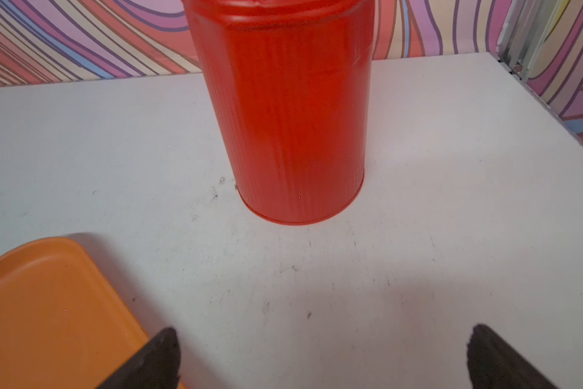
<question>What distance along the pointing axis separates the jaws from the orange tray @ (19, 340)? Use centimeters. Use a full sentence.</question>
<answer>Along the tool axis, the orange tray @ (19, 340) sits beyond the tool tip by 4.7 cm.</answer>
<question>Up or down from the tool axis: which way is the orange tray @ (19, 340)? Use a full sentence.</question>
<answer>In the gripper frame, pointing straight at the orange tray @ (19, 340) requires the gripper to move down.</answer>
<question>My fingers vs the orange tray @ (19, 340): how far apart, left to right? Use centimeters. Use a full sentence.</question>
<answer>To be in line with the orange tray @ (19, 340), the fingertips should slide 17.3 cm left.</answer>
